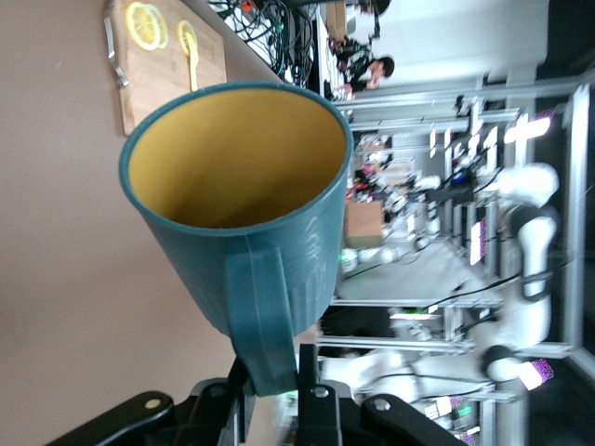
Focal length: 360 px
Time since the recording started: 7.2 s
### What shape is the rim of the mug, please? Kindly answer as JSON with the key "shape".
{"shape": "round"}

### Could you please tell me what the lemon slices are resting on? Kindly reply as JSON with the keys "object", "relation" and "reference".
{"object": "lemon slices", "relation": "on", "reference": "wooden board"}

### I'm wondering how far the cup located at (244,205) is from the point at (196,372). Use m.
0.574 metres

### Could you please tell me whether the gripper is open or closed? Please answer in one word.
Closed

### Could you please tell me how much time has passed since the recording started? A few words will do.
7.2 seconds

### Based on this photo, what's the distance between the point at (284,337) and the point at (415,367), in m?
1.119 metres

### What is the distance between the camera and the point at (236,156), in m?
0.167 metres

